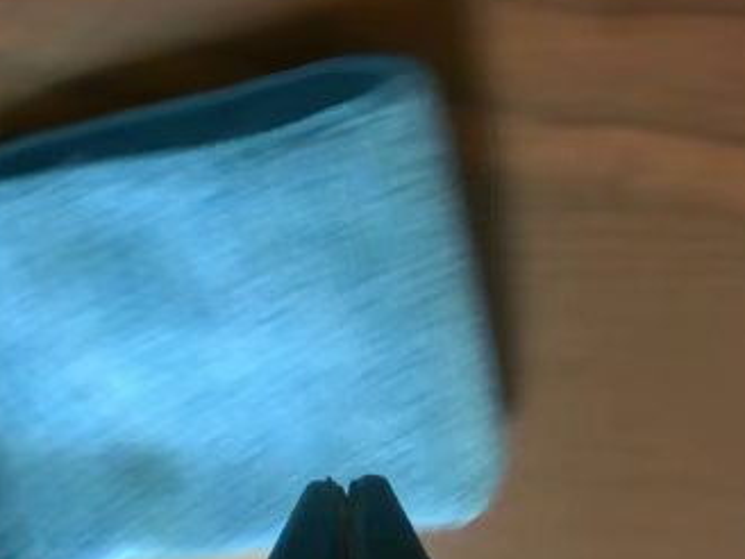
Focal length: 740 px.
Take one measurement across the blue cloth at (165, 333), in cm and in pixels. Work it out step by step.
True size ≈ 11.9 cm
Endpoints: (120, 115), (211, 554)
Size in the image = √((211 - 120)² + (554 - 115)²) = 448 px
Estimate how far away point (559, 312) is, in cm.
19.8
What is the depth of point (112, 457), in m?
0.196
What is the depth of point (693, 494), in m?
0.220
